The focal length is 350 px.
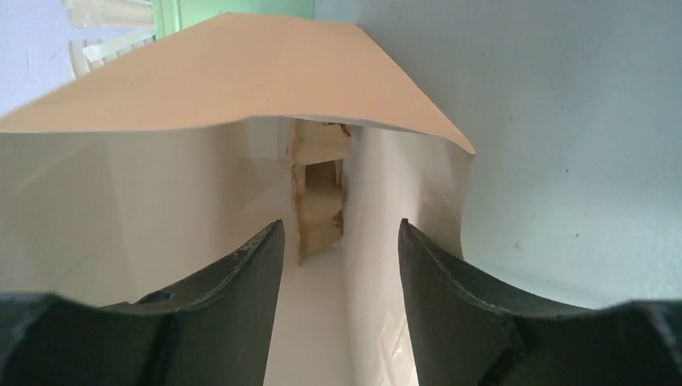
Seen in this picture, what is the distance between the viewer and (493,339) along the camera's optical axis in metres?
0.058

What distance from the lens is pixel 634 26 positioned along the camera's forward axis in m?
0.139

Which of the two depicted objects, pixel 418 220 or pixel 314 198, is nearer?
pixel 418 220

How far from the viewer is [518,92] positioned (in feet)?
0.611

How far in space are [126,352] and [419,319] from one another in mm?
86

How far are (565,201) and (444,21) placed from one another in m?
0.133

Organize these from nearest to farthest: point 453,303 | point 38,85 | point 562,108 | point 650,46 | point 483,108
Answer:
point 453,303 → point 650,46 → point 562,108 → point 483,108 → point 38,85

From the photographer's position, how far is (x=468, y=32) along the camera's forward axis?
0.207 meters

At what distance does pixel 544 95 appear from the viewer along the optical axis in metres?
0.175

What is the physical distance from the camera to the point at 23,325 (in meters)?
0.032

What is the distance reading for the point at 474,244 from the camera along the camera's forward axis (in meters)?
0.233

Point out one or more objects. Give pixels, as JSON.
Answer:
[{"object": "bag", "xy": [241, 72]}]

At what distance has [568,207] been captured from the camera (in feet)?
0.571

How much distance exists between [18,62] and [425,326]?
30.92 inches

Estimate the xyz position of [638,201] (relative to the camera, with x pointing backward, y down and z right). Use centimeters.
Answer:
(-14.8, 0.4, 12.7)

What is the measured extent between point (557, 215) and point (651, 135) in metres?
0.055

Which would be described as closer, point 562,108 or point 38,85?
point 562,108

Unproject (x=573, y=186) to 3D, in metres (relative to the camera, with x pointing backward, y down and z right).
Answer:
(-0.170, -0.003, 0.113)
